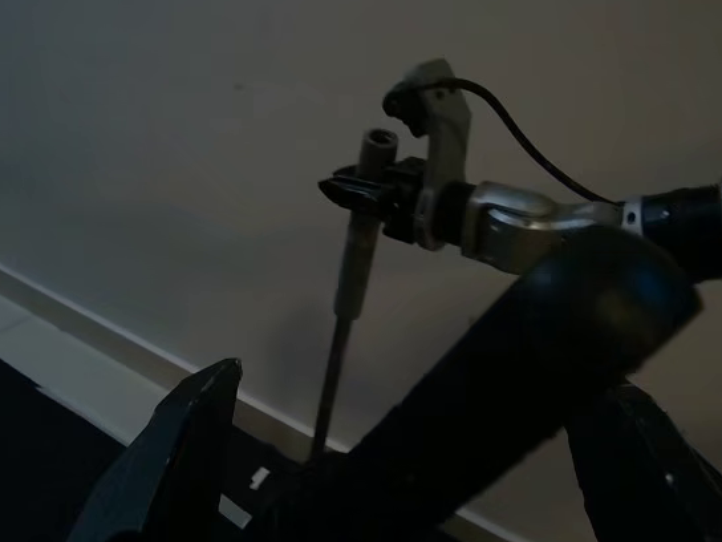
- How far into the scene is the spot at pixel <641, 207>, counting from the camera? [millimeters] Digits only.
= 341
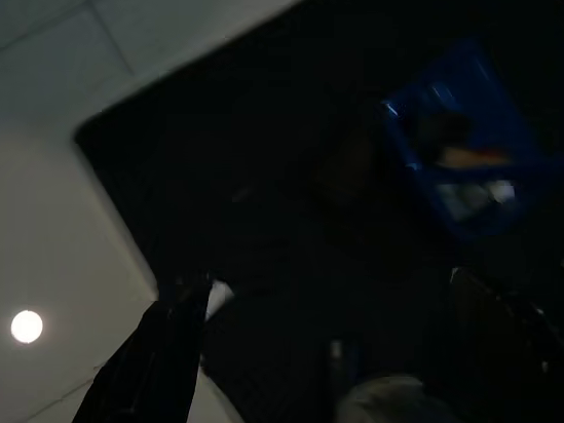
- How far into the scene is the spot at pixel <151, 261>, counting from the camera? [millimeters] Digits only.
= 648
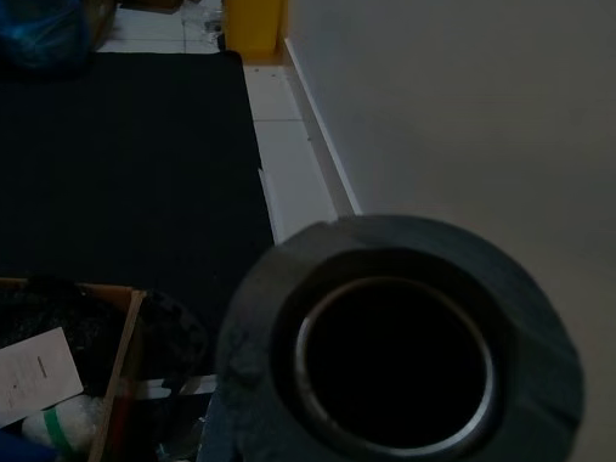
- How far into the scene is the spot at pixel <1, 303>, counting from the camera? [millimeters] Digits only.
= 656
